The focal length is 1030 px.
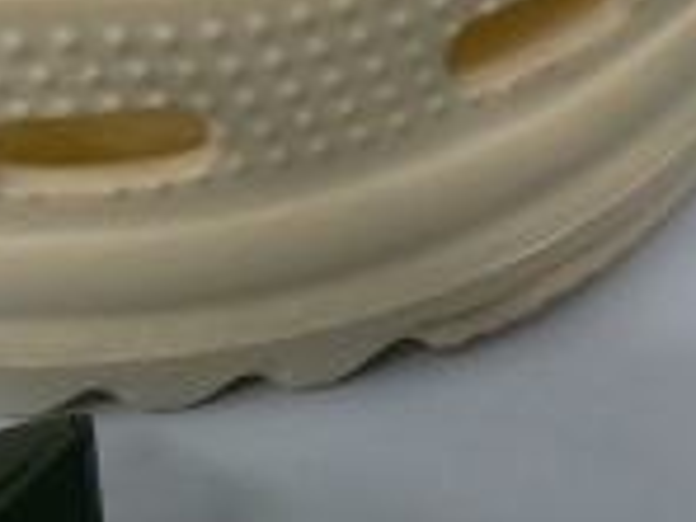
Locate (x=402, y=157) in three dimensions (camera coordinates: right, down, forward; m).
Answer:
(0.005, -0.009, 0.093)

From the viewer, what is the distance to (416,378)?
4.47 inches

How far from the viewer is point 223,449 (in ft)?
0.33

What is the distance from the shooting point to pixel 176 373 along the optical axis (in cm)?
11.0

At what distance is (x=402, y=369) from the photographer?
0.11 m

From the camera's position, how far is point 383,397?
11.2 cm

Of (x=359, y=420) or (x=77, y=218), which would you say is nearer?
(x=77, y=218)

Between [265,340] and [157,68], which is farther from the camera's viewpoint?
[265,340]

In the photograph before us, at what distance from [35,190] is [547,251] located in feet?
0.15

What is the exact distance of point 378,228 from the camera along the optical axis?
9.6 centimetres

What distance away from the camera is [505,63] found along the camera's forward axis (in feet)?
0.30

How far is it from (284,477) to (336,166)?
0.130ft

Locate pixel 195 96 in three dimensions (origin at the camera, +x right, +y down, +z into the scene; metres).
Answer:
(-0.011, -0.012, 0.083)

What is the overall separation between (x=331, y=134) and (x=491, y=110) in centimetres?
1.5

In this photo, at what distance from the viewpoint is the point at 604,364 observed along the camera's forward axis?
11.5 centimetres

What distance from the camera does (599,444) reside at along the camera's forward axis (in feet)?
0.36

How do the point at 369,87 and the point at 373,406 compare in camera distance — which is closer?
the point at 369,87

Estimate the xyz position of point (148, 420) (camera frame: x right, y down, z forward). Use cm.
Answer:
(-1.9, 1.6, 10.3)

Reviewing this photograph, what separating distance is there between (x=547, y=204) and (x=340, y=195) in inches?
0.85

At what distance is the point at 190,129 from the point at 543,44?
0.03m
